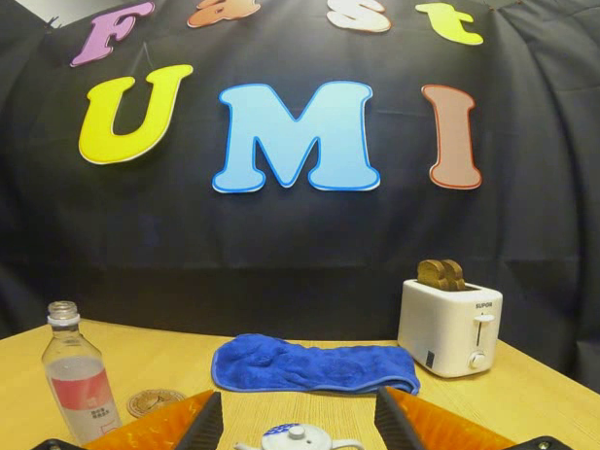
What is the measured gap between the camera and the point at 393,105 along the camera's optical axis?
67.3 centimetres

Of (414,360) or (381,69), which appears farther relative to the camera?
(381,69)

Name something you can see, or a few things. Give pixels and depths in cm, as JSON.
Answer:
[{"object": "white toaster", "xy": [451, 328], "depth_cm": 41.6}, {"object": "bottle", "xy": [78, 386], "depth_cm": 17.1}, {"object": "round brown coaster", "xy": [155, 401], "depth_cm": 32.8}, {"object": "blue towel", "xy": [313, 368], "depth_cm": 43.9}]

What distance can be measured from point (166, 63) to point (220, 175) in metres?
0.445

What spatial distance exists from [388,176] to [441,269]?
264 mm

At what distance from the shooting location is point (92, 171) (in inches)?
25.90

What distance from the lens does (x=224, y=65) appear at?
2.290 ft

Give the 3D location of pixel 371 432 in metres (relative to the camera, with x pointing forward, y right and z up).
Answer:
(0.282, 0.088, -0.277)

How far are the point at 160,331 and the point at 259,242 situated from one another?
0.347 meters

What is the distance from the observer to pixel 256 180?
65.5 cm

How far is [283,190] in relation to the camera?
654 mm

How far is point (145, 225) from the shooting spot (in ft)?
2.146

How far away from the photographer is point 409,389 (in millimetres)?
358

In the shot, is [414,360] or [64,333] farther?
[414,360]

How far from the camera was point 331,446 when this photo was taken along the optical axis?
185mm

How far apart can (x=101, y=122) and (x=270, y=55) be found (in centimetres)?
48.2

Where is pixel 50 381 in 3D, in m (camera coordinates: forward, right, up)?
(0.165, -0.216, -0.141)

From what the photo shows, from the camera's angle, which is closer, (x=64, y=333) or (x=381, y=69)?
(x=64, y=333)
